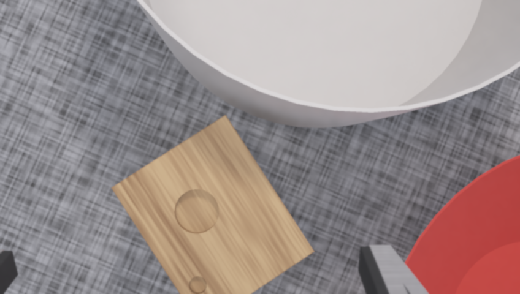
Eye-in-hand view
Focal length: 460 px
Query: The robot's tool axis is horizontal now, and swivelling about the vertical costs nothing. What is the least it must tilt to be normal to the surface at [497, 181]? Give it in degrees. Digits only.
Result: 45
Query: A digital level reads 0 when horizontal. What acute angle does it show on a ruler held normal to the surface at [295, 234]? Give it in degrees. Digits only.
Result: 90
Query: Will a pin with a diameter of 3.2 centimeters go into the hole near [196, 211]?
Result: No
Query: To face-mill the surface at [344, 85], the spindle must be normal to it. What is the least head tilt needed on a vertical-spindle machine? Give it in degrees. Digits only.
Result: 0
